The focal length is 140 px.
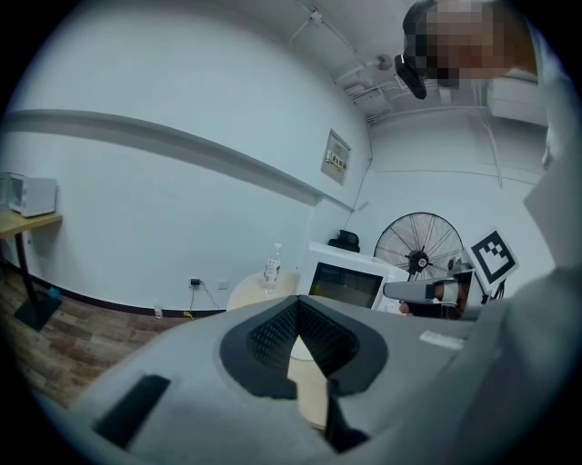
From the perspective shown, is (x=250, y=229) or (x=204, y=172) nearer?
(x=204, y=172)

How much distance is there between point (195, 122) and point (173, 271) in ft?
3.619

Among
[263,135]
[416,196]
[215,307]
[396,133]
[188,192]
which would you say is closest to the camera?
[188,192]

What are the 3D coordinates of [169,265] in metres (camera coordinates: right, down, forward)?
(-0.957, 0.275, 0.832)

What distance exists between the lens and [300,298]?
0.101 metres

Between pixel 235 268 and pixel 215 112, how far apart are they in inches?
49.74

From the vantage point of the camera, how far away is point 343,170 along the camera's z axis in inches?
62.85

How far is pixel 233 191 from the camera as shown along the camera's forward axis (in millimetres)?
1046

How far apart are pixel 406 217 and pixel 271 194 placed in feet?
3.863

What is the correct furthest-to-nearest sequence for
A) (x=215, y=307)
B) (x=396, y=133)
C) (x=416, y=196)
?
1. (x=396, y=133)
2. (x=416, y=196)
3. (x=215, y=307)

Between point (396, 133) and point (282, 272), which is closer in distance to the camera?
point (282, 272)

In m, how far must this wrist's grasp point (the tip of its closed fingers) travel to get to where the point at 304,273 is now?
0.389

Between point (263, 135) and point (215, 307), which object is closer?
point (263, 135)

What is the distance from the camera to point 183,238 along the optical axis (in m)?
0.877

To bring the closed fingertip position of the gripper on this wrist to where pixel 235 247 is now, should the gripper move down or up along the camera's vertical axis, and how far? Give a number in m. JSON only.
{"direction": "down", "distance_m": 0.098}

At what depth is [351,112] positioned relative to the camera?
1.499 m

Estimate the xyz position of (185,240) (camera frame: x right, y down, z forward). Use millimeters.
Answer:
(-819, 76, 890)

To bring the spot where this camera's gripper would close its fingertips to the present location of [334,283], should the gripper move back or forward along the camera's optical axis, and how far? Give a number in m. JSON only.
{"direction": "forward", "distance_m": 0.369}

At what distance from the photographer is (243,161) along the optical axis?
3.388ft

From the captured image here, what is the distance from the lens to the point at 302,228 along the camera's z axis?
1545mm

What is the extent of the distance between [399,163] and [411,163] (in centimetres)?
16.5

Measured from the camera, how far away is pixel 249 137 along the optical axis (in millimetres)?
889

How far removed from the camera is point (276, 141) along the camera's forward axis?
3.340 ft

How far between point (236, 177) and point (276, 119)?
60.6cm

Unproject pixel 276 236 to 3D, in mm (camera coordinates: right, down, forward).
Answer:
(-165, 64, 1367)

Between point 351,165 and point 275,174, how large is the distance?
43.29 inches

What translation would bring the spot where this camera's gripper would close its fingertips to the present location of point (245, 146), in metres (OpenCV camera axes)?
(-0.357, -0.672, 0.782)
